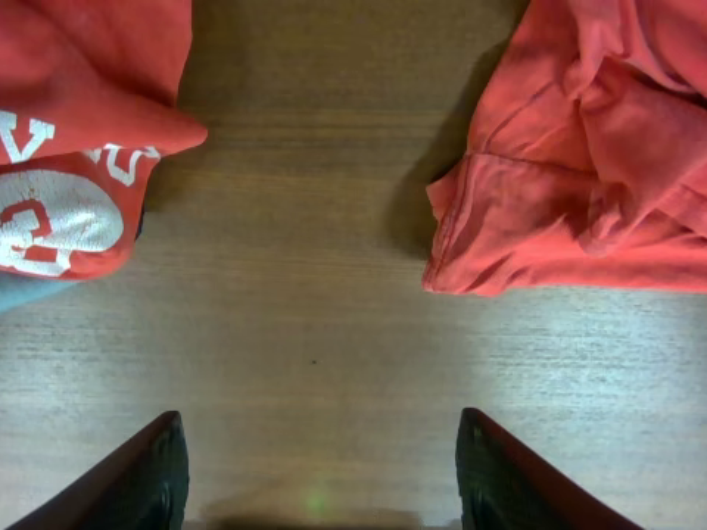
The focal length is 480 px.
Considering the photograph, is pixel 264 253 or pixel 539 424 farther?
pixel 539 424

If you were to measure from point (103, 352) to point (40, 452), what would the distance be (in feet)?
0.36

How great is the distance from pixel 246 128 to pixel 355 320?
0.14 m

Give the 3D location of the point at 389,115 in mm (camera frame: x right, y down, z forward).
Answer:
(20, -83, 268)

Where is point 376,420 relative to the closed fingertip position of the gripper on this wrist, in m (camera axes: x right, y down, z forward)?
(0.023, 0.080, 0.256)

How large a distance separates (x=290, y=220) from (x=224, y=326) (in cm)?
8.6

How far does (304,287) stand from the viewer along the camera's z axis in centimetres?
30.5

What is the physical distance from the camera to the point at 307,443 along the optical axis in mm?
356

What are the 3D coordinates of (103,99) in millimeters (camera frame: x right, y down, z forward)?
(-105, -70, 195)

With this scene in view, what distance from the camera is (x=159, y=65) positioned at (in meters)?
0.23

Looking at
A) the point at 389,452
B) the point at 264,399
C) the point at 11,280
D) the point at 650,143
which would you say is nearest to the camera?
the point at 11,280

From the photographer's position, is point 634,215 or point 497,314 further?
point 497,314

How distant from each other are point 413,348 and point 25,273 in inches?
9.17

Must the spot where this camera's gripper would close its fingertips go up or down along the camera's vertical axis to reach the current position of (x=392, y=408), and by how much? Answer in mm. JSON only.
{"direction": "down", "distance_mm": 70}

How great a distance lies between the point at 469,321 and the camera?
0.32 m

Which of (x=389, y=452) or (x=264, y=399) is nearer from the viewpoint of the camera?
(x=264, y=399)

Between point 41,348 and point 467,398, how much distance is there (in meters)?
0.30

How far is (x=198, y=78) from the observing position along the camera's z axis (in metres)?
0.25

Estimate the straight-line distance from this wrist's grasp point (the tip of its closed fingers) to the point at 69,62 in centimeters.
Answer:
18.6

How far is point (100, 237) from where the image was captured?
0.21 m

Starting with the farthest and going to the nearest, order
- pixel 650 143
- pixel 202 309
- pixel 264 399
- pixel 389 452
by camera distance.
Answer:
1. pixel 389 452
2. pixel 264 399
3. pixel 202 309
4. pixel 650 143

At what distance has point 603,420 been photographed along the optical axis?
1.199 ft

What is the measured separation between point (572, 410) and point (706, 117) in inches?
8.31

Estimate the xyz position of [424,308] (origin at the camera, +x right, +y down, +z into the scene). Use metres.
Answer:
(0.046, 0.028, 0.317)

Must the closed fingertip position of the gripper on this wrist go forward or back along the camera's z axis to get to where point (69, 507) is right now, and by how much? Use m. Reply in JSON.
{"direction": "back", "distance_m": 0.037}

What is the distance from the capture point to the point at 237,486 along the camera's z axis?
36.9cm

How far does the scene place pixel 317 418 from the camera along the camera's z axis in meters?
0.35
